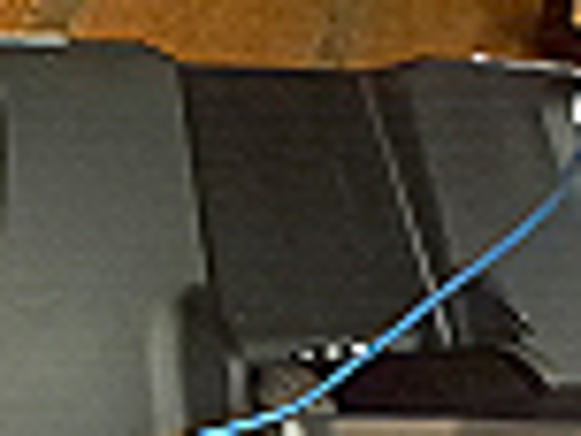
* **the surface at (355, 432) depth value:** 0.31 meters
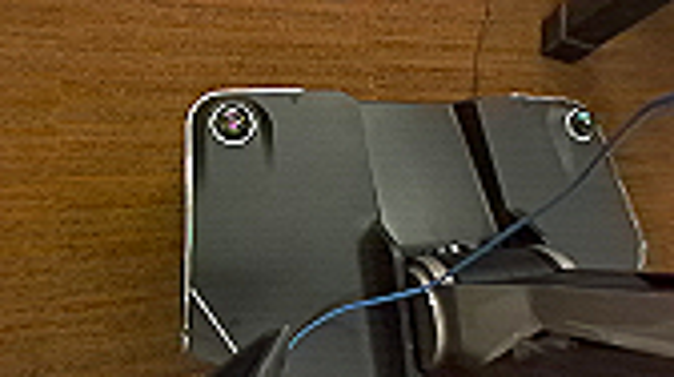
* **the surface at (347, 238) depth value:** 0.43 meters
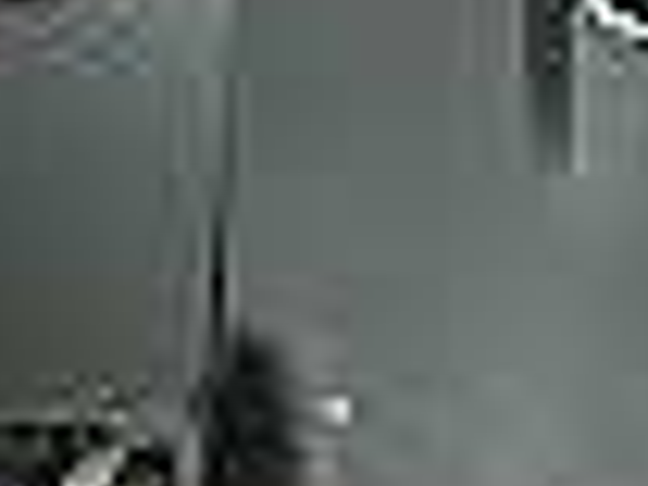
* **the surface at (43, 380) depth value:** 0.50 meters
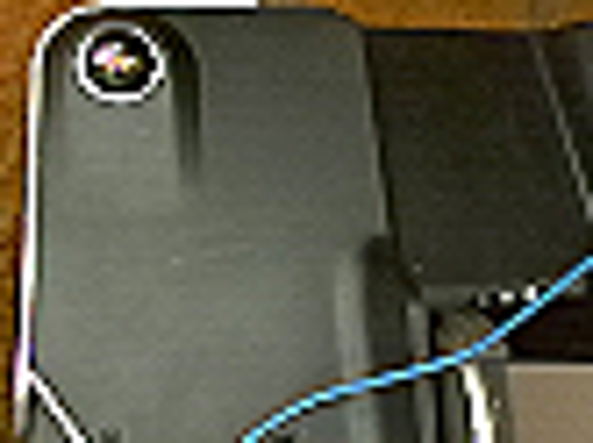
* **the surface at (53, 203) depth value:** 0.42 meters
